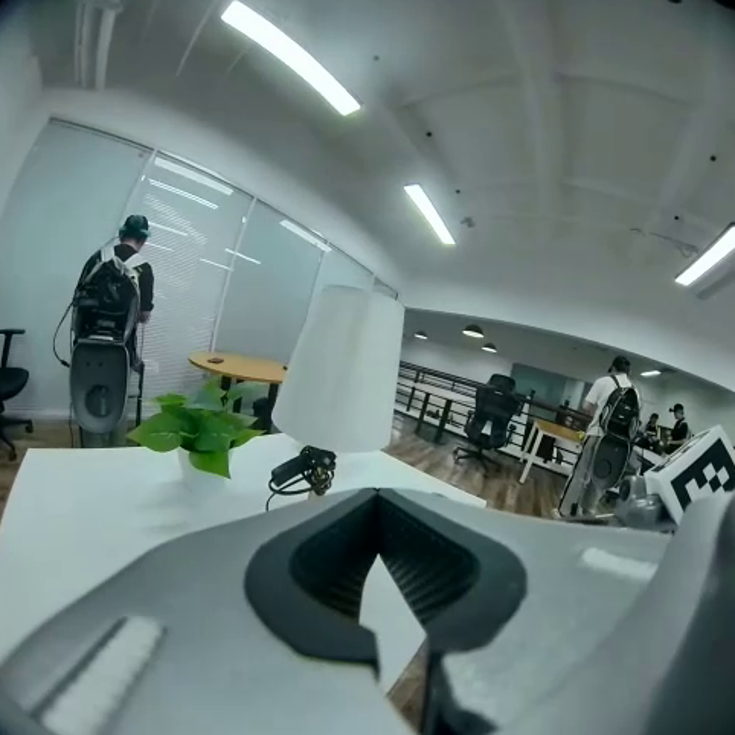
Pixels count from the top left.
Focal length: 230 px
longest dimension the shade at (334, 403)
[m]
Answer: That's around 0.164 m.
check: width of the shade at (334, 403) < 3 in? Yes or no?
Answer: no
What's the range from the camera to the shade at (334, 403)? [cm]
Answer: About 22.3 cm.
